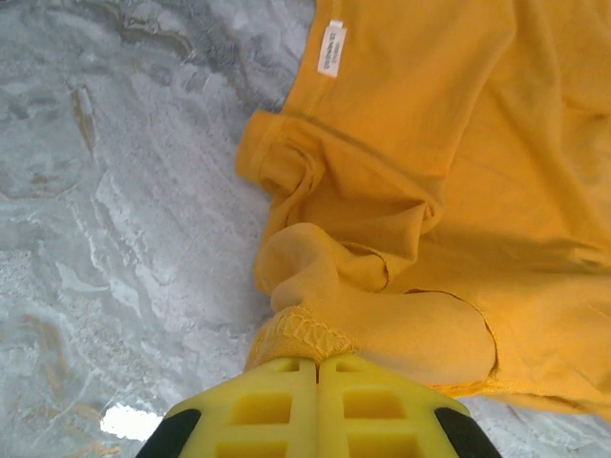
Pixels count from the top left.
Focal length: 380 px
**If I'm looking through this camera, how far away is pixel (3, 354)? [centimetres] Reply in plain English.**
Looking through the camera, pixel (3, 354) is about 23.7 centimetres away.

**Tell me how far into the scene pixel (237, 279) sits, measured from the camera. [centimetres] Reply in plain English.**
Measured from the camera, pixel (237, 279) is 26.9 centimetres away.

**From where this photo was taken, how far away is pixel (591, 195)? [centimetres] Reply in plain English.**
Seen from the camera, pixel (591, 195) lies at a depth of 30.0 centimetres.

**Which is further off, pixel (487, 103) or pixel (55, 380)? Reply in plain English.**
Of pixel (487, 103) and pixel (55, 380), the more distant from the viewpoint is pixel (487, 103).

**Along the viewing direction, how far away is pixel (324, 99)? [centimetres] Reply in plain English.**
The range from the camera to pixel (324, 99) is 29.4 centimetres.

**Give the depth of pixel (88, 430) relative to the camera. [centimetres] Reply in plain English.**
Pixel (88, 430) has a depth from the camera of 23.9 centimetres.

